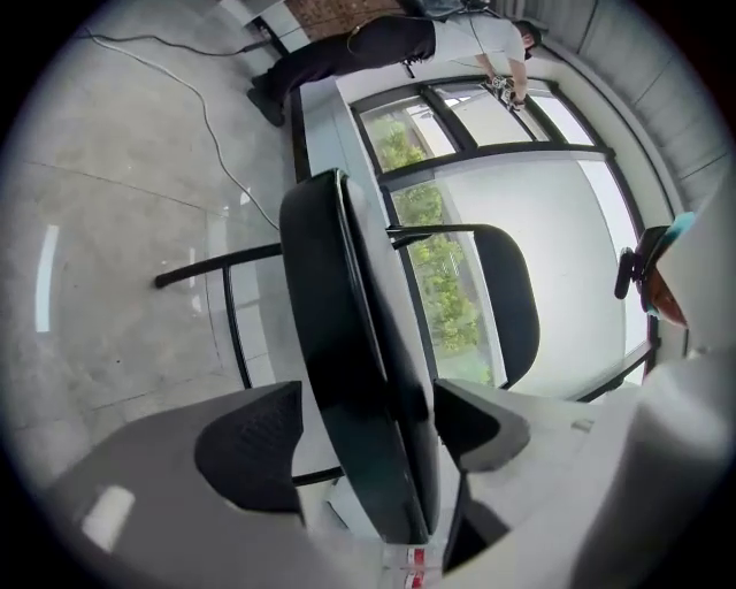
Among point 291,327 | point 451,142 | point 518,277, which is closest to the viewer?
point 518,277

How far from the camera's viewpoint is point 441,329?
3.222ft

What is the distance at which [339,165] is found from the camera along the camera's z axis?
70.8 centimetres

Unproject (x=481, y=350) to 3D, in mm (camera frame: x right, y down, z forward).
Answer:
(676, 326, 912)

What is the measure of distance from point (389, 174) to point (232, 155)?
0.80 metres

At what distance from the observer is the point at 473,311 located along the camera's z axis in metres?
0.92

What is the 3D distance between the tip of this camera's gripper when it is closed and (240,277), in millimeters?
504

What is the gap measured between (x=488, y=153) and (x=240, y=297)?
4.602ft

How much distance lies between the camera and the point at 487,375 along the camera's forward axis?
0.90 metres

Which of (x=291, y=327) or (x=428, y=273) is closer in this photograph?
(x=291, y=327)

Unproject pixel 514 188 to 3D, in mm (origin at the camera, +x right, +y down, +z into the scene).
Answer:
(889, -659, 770)

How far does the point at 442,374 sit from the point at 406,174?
1.23 meters

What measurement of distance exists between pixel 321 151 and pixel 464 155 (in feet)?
2.65

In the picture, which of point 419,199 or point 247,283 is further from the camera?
point 419,199

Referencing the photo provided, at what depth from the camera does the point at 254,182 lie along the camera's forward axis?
1.808 ft

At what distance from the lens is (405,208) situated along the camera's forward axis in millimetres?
989

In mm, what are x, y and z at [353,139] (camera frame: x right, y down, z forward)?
(-72, -761, 676)

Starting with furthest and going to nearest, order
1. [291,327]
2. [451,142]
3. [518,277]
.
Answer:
[451,142] → [291,327] → [518,277]

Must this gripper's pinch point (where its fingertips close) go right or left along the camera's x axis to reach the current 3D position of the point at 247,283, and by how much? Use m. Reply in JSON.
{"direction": "left", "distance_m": 0.362}

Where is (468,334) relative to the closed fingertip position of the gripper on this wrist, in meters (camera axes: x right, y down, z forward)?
(0.584, 0.173, 0.824)

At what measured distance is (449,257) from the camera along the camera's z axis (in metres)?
0.94

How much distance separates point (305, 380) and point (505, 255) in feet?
2.40

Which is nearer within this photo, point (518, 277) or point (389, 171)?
point (518, 277)

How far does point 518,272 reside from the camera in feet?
1.32

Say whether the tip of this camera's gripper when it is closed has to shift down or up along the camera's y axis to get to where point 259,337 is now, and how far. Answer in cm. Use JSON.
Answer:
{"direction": "down", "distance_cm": 6.5}

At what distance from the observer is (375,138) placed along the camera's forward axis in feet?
3.45

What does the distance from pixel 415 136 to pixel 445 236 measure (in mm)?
807
